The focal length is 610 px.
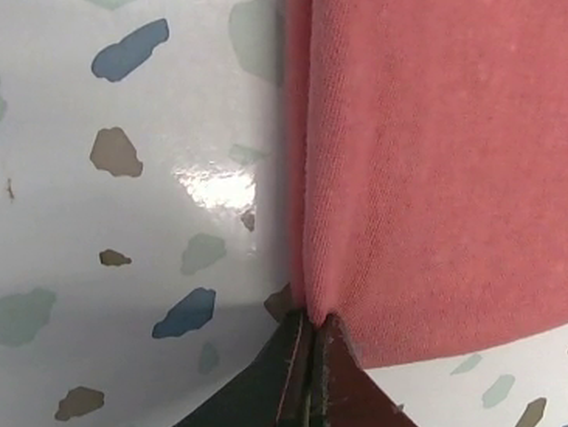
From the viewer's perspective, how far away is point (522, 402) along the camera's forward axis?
0.201m

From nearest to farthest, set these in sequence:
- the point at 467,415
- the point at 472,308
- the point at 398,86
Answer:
the point at 398,86
the point at 472,308
the point at 467,415

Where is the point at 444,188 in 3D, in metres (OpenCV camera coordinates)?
(0.040, -0.006, 0.149)

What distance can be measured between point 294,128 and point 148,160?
3.2 centimetres

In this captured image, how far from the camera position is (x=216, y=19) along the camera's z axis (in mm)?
121

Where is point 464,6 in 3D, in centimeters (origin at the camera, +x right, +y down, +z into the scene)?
(4.2, -4.8, 13.8)

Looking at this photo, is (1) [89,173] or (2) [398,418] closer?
(2) [398,418]

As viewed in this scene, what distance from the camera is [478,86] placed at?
5.75 inches

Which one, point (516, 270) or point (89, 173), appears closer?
point (89, 173)

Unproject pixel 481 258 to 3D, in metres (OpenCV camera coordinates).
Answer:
(0.053, 0.012, 0.158)

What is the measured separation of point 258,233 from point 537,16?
0.089m

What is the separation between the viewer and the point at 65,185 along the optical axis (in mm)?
120

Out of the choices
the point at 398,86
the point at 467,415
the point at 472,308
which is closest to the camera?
the point at 398,86

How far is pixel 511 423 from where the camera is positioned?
202mm

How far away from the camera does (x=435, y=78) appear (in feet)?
0.461

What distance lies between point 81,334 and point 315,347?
5.0 centimetres

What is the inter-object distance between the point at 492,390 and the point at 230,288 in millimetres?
104

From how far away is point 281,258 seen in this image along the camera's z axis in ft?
0.472

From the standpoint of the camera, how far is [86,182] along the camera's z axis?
121 mm

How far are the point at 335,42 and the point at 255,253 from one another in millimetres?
50

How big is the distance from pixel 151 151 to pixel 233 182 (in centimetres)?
1.9

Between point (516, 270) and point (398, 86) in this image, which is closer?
point (398, 86)

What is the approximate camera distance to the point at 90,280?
12.7cm
